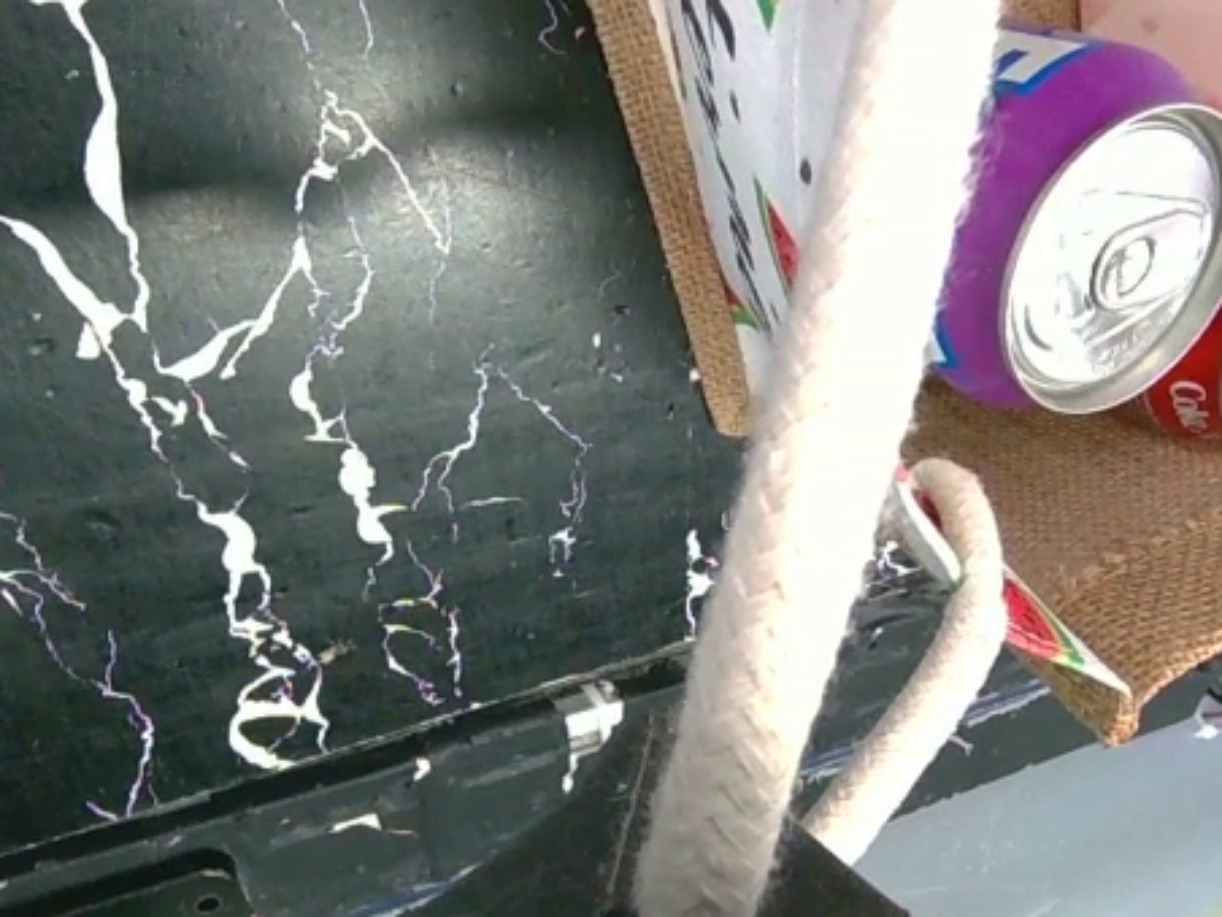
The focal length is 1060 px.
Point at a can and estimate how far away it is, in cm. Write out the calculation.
Location: (1101, 231)
Edge pixels: (1062, 410), (1141, 48)
Span in pixels = √((1141 - 1062)² + (410 - 48)²) = 371 px
Actual span ≈ 6.1 cm
Depth = focal length · actual span / span in pixels = 1060 · 6.1 / 371 = 17.4 cm
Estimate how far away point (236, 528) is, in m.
0.262
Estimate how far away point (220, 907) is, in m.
0.333
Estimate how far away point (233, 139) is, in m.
0.214
